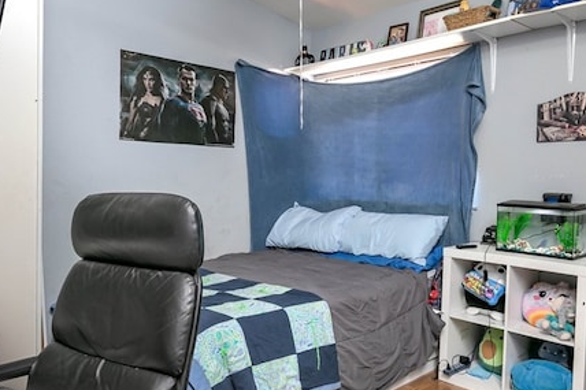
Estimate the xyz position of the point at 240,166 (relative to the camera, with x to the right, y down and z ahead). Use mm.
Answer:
(-399, -223, 3690)

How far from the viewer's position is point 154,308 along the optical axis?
1.32 m

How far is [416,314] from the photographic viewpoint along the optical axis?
2683mm

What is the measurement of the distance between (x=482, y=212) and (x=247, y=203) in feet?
5.70

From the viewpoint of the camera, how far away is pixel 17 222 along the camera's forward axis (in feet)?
7.14

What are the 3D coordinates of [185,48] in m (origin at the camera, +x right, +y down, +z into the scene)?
(-0.74, -1.01, 3.33)

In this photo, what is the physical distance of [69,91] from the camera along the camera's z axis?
281 cm

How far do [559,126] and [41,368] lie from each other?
8.98 ft

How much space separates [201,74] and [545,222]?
243 centimetres

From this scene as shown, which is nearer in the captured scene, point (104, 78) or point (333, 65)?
point (104, 78)

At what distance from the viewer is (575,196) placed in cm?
262

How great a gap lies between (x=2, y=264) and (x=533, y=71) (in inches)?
117

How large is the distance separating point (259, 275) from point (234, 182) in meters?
1.12

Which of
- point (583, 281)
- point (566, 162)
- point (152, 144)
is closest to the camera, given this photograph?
point (583, 281)

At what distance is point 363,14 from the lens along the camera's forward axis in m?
3.74

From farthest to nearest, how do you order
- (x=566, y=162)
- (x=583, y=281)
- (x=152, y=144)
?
(x=152, y=144)
(x=566, y=162)
(x=583, y=281)

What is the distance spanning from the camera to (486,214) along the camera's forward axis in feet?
9.88

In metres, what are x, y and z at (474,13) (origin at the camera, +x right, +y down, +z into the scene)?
(1.08, -1.08, 2.75)

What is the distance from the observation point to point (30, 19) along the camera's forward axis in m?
2.19

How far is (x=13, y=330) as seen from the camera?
2.18 meters

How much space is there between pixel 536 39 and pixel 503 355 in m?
1.86

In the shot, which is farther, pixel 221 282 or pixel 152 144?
pixel 152 144

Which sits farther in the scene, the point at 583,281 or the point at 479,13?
the point at 479,13
